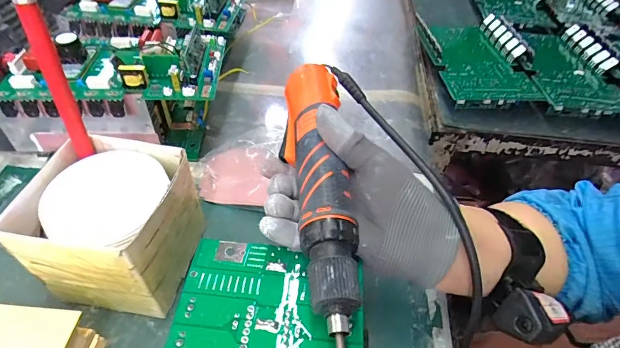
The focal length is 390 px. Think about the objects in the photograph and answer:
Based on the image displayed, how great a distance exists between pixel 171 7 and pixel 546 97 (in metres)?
0.52

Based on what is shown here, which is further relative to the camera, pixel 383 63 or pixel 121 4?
pixel 383 63

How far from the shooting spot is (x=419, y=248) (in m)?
0.27

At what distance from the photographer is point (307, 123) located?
0.31 m

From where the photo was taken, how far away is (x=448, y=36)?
2.165 feet

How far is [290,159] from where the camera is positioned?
316 mm

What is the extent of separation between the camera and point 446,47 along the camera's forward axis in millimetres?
635

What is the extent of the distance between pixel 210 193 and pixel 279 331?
0.21 m

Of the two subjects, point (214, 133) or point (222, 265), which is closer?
point (222, 265)

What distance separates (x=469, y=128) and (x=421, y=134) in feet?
0.23

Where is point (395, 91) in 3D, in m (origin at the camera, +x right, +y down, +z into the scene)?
(0.125, -0.122, 0.570)

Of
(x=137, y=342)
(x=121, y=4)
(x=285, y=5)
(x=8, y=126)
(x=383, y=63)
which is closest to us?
(x=137, y=342)

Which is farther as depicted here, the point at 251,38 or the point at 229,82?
the point at 251,38

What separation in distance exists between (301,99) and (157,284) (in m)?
0.19

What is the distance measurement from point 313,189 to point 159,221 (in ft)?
0.40

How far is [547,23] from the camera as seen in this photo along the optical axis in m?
0.74

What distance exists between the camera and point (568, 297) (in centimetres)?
33.5

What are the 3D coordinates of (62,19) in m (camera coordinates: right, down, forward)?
(-0.341, -0.213, 0.515)

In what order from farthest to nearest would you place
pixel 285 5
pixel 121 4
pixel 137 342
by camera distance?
pixel 285 5
pixel 121 4
pixel 137 342

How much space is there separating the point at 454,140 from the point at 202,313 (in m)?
0.41

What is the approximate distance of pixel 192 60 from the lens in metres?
0.41

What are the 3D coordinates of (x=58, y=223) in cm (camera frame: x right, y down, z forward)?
(-18.6, 3.7, 28.0)

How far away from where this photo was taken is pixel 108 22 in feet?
1.67
